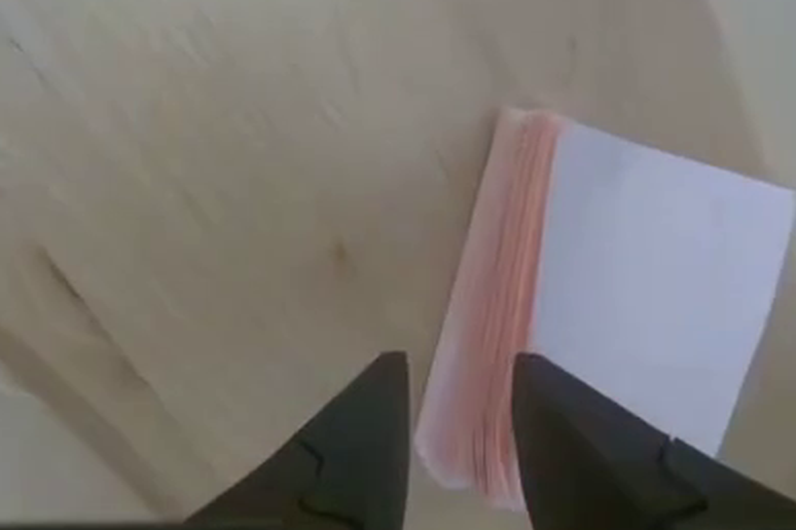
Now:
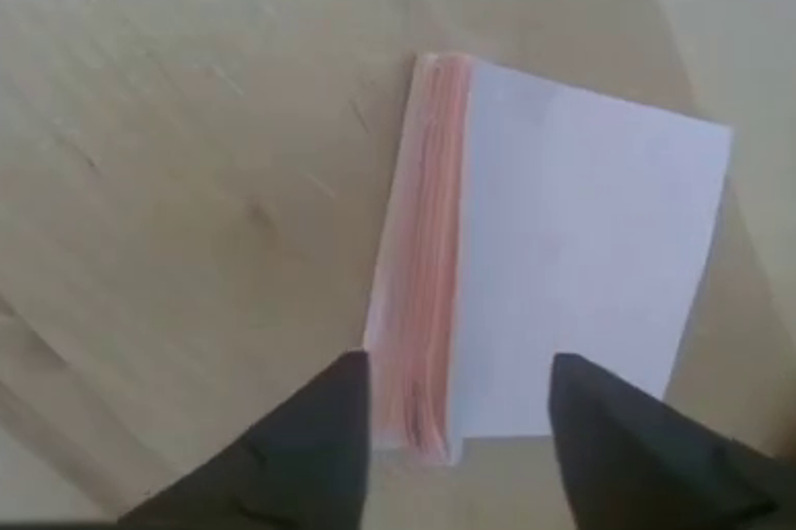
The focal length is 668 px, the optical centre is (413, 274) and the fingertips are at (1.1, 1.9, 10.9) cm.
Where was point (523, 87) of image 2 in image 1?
[603, 146]
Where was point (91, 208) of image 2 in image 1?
[186, 240]
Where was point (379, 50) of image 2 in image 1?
[466, 104]
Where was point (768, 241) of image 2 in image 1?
out of view
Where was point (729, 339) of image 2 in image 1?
[788, 398]
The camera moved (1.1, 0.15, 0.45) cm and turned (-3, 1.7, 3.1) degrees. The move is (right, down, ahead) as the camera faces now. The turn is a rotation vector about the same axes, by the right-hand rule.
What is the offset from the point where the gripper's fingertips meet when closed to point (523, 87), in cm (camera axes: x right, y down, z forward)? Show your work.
Same point in image 1: (603, 146)
Lens distortion: small
Without the rotation = (603, 146) rotated by (3, -1.7, -3.1) degrees = (576, 101)
Shift in x = 576 − 523 = 53 px
Pixels from centre = 576 − 413 = 163 px
Depth = (focal length × move right − pixels from centre × move ahead) ÷ shift = (668 × 1.1 − 163 × 0.45) ÷ 53 = (734.8 − 73.35) ÷ 53 = 661.45 ÷ 53 = 12.5 cm
Right of the camera = (x − centre x) × depth ÷ focal length = (523 − 413) × 12.5 ÷ 668 = 2.1 cm
Down from the camera = (y − centre y) × depth ÷ focal length = (87 − 274) × 12.5 ÷ 668 = -3.5 cm
From the fingertips = (right, down, depth) − fingertips = (2.1, -3.5, 12.5) − (1.1, 1.9, 10.9) = (1.0, -5.4, 1.6) cm
Between the fingers? no
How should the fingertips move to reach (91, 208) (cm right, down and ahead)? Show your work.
Same point in image 1: (186, 240)
Lens distortion: small
Without the rotation = (186, 240) rotated by (3, -1.7, -3.1) degrees = (160, 217)
Shift in x = 160 − 91 = 69 px
Pixels from centre = 160 − 413 = -253 px
Depth = (focal length × move right − pixels from centre × move ahead) ÷ shift = (668 × 1.1 − (-253) × 0.45) ÷ 69 = (734.8 − (-113.85)) ÷ 69 = 848.65 ÷ 69 = 12.3 cm
Right of the camera = (x − centre x) × depth ÷ focal length = (91 − 413) × 12.3 ÷ 668 = -5.9 cm
Down from the camera = (y − centre y) × depth ÷ focal length = (208 − 274) × 12.3 ÷ 668 = -1.2 cm
From the fingertips = (right, down, depth) − fingertips = (-5.9, -1.2, 12.3) − (1.1, 1.9, 10.9) = (-7.0, -3.1, 1.4) cm
Between the fingers? no
